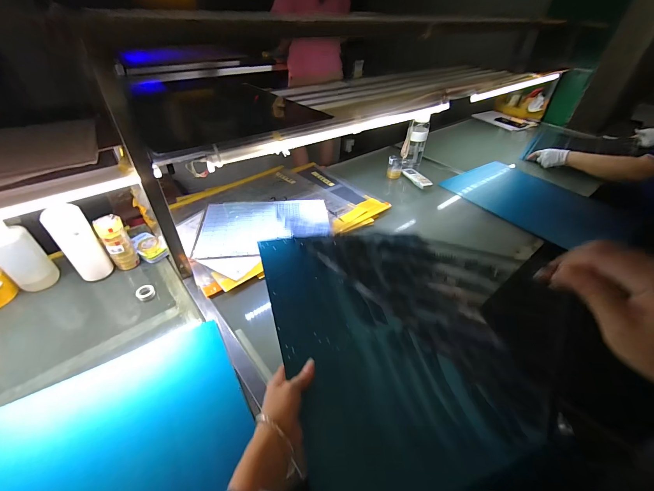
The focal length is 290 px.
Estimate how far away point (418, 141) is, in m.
1.184
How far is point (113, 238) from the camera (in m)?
0.686
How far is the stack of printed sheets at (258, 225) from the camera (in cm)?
89.1
